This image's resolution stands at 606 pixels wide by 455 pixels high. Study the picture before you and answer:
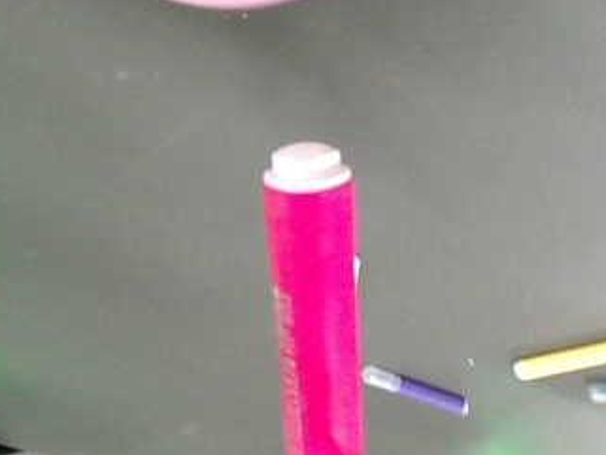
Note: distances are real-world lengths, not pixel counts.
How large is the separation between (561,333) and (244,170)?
0.311 m

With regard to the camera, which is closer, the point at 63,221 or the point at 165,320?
the point at 63,221

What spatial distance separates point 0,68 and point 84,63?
3.9cm

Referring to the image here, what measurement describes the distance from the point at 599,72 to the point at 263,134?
0.170m

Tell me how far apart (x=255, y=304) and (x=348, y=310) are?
41.9 centimetres

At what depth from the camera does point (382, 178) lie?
0.414 metres

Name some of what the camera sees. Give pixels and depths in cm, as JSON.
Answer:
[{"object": "pink marker", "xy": [310, 384], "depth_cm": 13.3}]

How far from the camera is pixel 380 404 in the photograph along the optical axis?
2.341 ft

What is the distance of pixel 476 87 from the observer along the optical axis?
0.354 m

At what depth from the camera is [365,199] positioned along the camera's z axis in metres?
0.432

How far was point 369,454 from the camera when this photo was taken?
0.855 m

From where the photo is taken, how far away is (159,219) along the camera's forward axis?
45.6cm

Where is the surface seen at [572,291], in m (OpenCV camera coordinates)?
(0.198, 0.047, 0.518)

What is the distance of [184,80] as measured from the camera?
0.358 m

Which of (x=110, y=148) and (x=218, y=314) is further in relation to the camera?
(x=218, y=314)

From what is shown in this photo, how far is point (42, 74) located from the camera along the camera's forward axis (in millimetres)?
359

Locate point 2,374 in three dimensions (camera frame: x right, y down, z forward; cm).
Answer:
(-26.3, 13.1, 66.4)

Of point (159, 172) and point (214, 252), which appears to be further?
point (214, 252)
